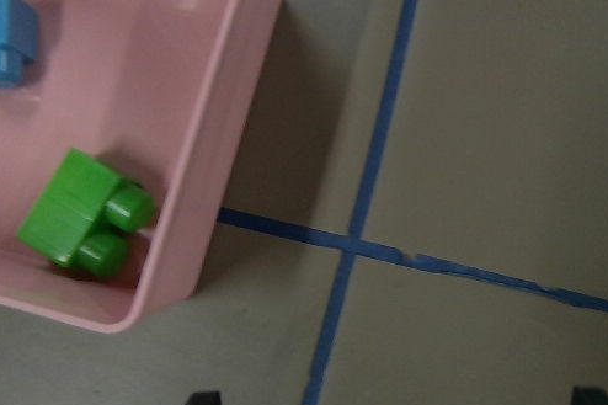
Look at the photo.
how far away is the green block seen at (79, 220) from the camera in this shot
(Unit: inches)

13.4

How wide is the green block seen at (79, 220) where the fingers would close on it (inches)?

2.2

